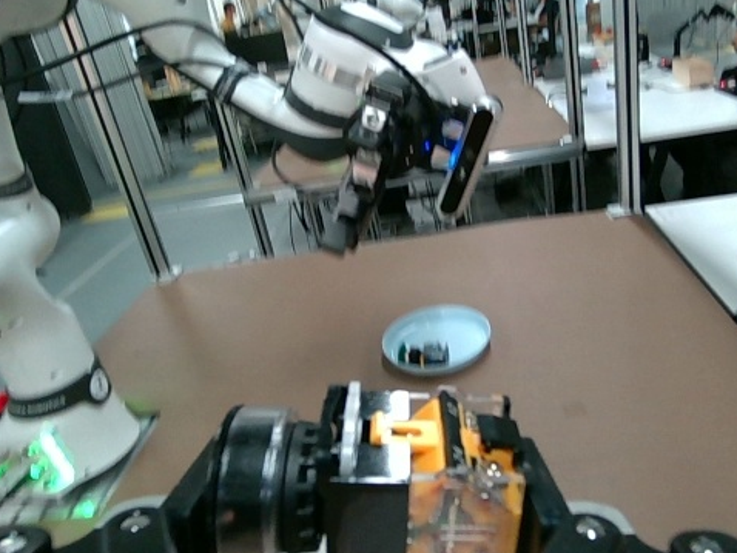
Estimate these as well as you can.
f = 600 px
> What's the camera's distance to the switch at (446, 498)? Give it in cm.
Roughly 12.2cm.
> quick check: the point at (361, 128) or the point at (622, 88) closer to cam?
The point at (361, 128) is closest.
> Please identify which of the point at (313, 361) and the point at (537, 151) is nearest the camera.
That's the point at (313, 361).
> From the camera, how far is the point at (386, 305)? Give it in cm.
117.8cm from the camera.
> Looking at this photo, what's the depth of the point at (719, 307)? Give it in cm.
Close to 94.4cm.
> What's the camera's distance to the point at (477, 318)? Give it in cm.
102.9cm, roughly.
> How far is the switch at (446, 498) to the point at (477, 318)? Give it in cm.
Around 92.4cm.
